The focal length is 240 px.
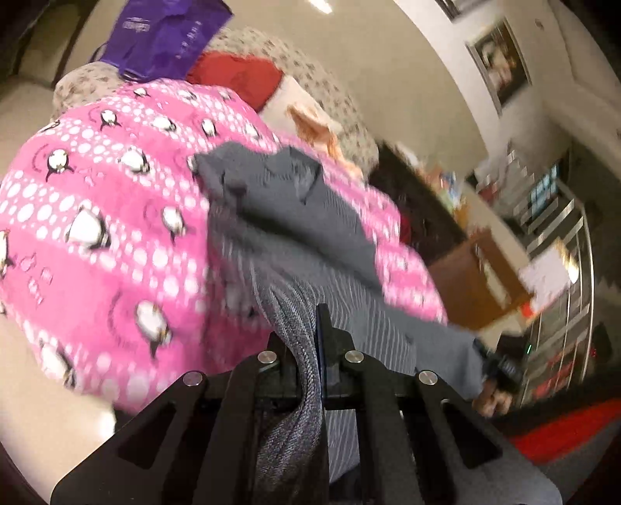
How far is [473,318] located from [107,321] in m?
1.081

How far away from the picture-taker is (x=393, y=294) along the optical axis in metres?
0.591

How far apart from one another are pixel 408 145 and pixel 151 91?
69.19 inches

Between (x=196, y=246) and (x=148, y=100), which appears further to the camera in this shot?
(x=148, y=100)

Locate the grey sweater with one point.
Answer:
(295, 233)

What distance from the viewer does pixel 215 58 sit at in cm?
66.3

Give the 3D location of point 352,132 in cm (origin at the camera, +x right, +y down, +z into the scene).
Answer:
(25.3, -67.1, 118.6)

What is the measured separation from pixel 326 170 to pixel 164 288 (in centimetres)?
59.2

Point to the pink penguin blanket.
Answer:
[97,218]

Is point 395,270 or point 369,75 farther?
point 369,75

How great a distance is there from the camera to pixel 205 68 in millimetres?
661

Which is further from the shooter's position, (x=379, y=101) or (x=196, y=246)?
(x=379, y=101)

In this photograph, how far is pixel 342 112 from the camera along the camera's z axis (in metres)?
1.086

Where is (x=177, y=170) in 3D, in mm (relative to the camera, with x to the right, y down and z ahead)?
(-182, -118, 286)

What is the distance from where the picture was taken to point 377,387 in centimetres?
6.1

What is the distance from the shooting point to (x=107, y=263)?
15.0 centimetres

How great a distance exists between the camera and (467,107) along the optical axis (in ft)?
4.383

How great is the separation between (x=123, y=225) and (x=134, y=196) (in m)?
0.048

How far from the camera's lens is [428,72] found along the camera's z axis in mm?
1129
